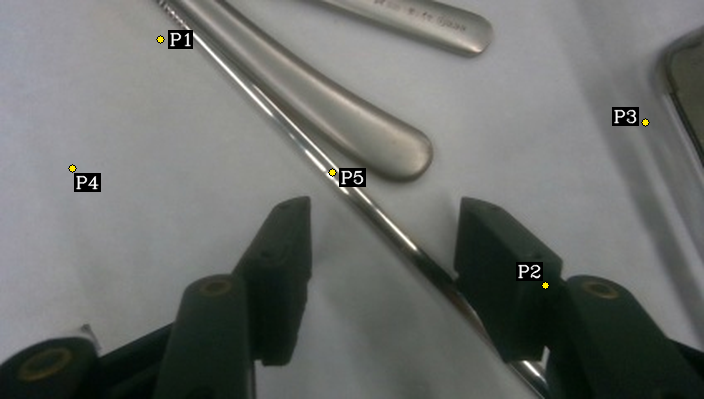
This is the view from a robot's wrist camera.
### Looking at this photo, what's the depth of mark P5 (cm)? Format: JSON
{"result_cm": 11.3}

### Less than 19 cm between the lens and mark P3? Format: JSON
{"result": true}

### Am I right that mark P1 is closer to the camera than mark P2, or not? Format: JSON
{"result": false}

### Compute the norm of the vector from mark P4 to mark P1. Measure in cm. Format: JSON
{"result_cm": 5.0}

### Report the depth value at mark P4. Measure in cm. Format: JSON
{"result_cm": 11.3}

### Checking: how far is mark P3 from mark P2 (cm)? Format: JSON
{"result_cm": 8.6}

